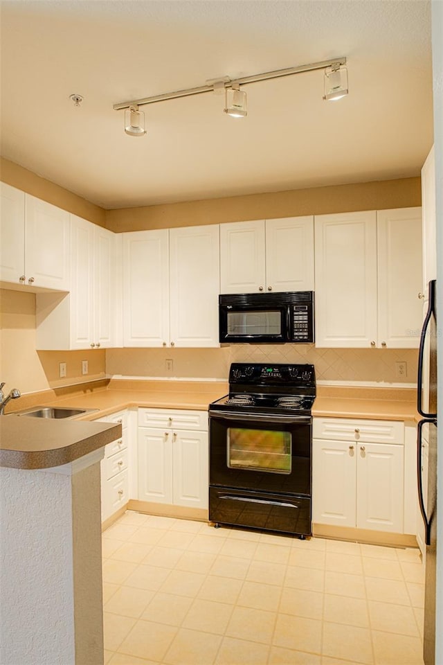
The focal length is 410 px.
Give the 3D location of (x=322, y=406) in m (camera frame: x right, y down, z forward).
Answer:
(0.72, 0.53, 2.97)

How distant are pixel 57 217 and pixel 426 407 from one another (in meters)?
2.69

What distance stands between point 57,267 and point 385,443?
2.51 metres

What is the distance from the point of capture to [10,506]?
3.49 ft

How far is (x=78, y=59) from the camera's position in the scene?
1.75m

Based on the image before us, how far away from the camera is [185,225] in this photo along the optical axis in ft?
12.1

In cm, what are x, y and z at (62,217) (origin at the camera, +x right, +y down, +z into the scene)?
(-112, -81, 293)

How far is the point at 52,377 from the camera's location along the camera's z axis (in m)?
3.21

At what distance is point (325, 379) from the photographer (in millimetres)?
3352

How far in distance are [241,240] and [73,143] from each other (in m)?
1.37

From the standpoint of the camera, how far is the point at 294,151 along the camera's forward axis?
8.84ft

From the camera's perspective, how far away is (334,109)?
2.17 metres

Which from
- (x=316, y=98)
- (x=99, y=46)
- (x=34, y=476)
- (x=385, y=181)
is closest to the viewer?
(x=34, y=476)

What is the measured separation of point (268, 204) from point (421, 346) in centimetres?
208

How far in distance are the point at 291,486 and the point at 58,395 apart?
6.22ft

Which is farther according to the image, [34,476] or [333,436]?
[333,436]

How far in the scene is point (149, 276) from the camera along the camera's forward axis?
11.6 feet

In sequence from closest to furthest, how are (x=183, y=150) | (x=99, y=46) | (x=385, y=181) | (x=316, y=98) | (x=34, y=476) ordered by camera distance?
1. (x=34, y=476)
2. (x=99, y=46)
3. (x=316, y=98)
4. (x=183, y=150)
5. (x=385, y=181)

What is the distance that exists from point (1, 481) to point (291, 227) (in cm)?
265

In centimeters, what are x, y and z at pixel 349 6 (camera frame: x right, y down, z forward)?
(45, -116, 148)

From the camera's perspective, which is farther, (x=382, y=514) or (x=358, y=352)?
(x=358, y=352)

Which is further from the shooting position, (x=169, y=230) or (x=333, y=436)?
(x=169, y=230)

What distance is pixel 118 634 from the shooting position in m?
1.94
